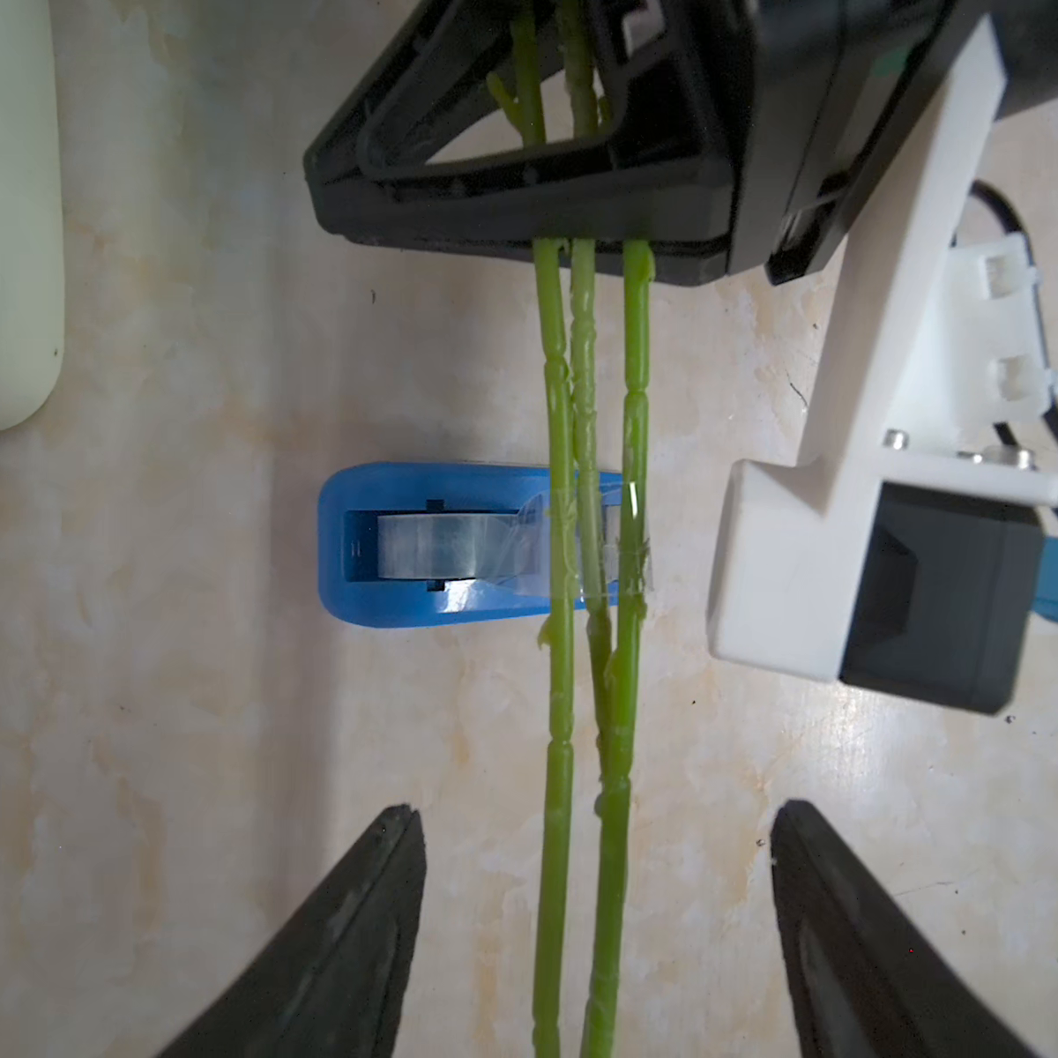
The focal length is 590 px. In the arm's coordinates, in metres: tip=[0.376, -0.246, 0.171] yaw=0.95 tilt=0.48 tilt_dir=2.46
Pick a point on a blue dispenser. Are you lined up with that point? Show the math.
Blue dispenser: pixel (378, 549)
Spot straight below the gripper: (580, 637)
Error right in the picture ≈ -0.069 m
Error up in the picture ≈ 0.038 m
Picture right, in the arm's axes = (cos(yaw), sin(yaw)) = (cos(0.95), sin(0.95)) = (0.582, 0.813)
Picture up, in the arm's axes = (-sin(yaw), cos(yaw)) = (-0.813, 0.582)
Move = error right × picture right + error up × picture up = -0.069 × (0.582, 0.813) + 0.038 × (-0.813, 0.582) = (-0.071, -0.034) m
New position = tip + move = (0.376, -0.246) + (-0.071, -0.034) = (0.305, -0.280) m
Distance to move = √((-0.071)² + (-0.034)²) = 0.079 m
Lined up (within 0.02 m)? 0.079 ≥ 0.02, so no
